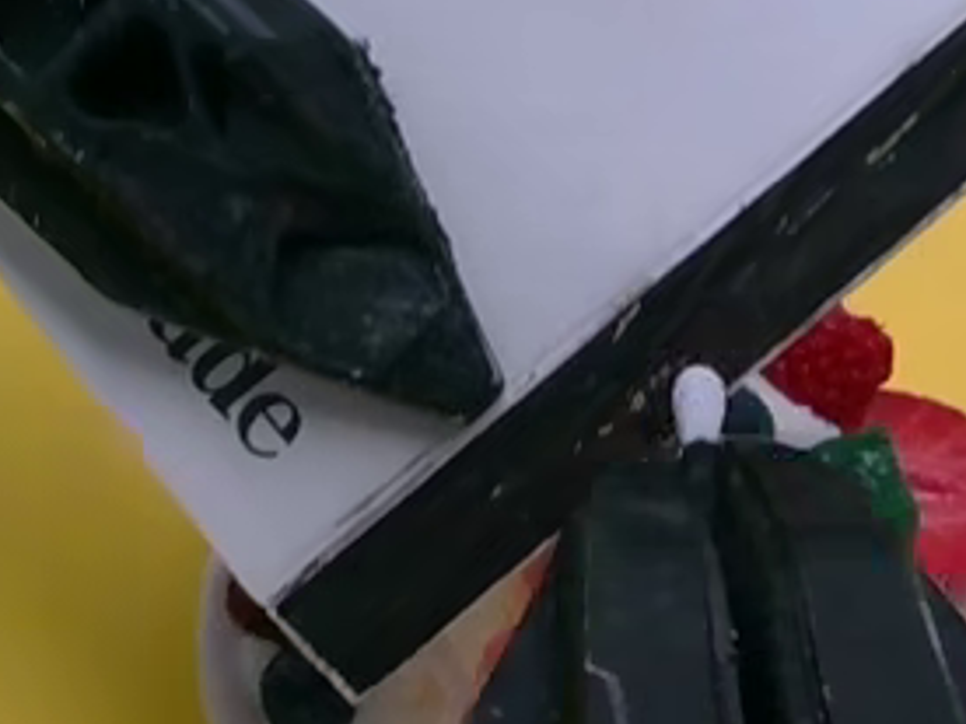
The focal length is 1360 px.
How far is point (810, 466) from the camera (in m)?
0.10
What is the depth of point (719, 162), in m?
0.12
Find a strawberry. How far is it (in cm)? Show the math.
Location: (838, 382)
Endpoints: (806, 408), (861, 319)
Span in pixels = sqrt((861 - 806)^2 + (408 - 319)^2) = 105 px
Actual span ≈ 1.5 cm
Distance = focal length * actual span / span in pixels = 1360 * 1.5 / 105 = 19.4 cm
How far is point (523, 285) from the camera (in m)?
0.11
